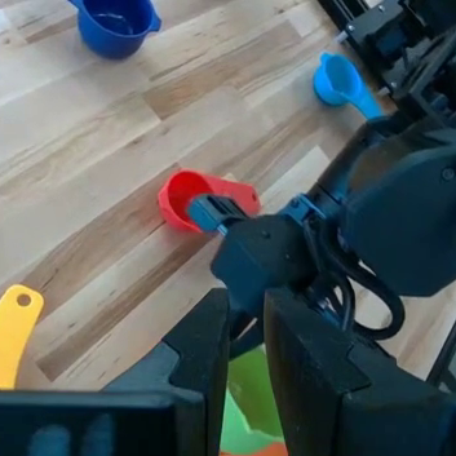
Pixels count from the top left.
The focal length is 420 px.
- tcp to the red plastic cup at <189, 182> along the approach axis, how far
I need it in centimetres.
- Looks like 32.4 cm.
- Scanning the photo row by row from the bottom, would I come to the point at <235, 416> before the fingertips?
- Yes.
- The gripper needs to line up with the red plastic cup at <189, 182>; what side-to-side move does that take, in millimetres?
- That's 36 mm left.
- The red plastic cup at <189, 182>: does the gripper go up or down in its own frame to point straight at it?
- Shift down.
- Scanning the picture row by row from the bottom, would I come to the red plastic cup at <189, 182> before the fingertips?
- No.
